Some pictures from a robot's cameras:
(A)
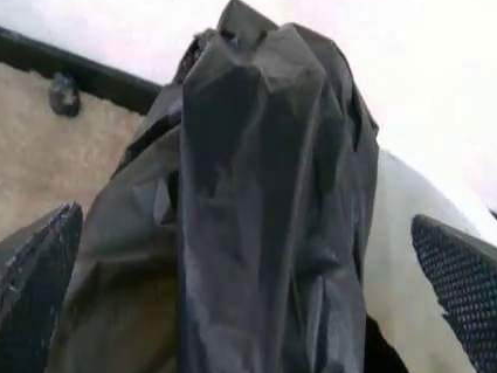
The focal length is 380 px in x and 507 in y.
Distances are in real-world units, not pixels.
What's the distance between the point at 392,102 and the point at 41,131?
~0.466m
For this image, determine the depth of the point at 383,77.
~0.445m
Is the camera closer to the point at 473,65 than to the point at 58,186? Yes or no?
Yes
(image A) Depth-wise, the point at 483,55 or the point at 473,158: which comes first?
The point at 483,55
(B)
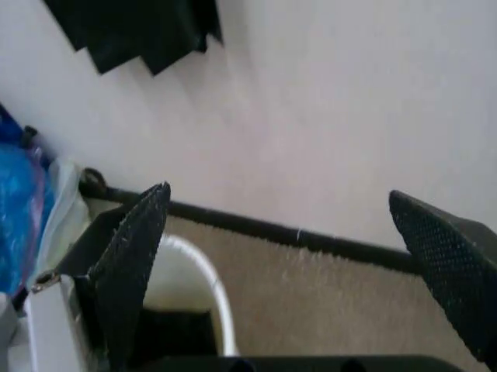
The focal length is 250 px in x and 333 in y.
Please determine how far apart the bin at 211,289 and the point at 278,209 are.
~0.269m
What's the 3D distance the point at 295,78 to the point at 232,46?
~0.096m
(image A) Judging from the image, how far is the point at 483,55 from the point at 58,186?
~0.500m
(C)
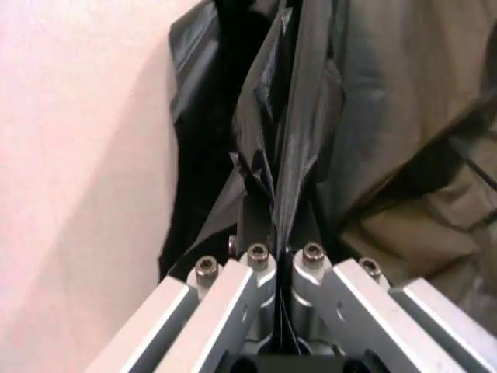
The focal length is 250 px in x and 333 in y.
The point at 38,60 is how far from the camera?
~0.189m
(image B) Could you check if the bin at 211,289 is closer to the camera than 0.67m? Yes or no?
Yes
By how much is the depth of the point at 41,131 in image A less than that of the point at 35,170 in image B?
0.114m
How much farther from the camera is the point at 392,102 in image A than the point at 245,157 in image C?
0.336m
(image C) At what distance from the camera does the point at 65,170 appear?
~0.227m
